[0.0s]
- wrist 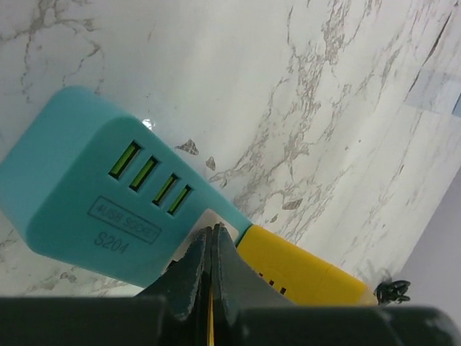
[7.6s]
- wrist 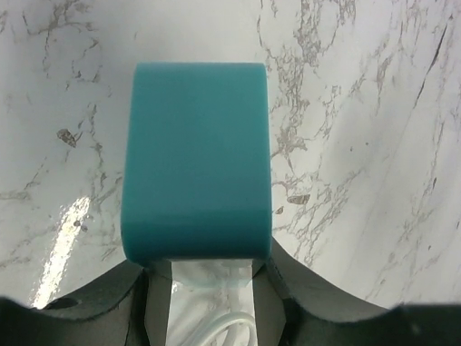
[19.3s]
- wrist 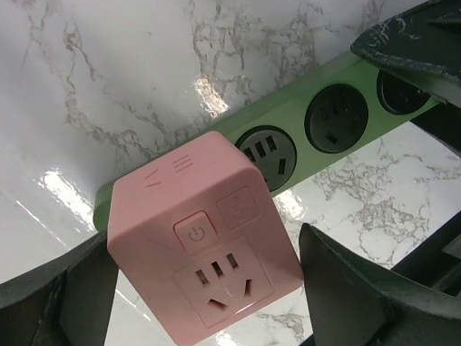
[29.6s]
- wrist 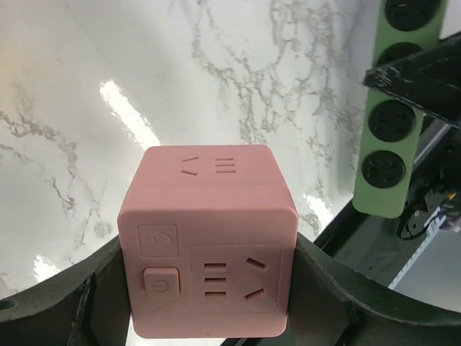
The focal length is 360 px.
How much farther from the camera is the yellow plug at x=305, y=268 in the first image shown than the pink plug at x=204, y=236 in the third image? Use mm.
33 mm.
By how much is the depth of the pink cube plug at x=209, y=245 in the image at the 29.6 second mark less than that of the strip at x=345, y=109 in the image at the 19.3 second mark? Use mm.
73 mm.
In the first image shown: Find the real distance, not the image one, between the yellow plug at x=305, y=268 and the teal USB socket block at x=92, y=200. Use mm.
100 mm.
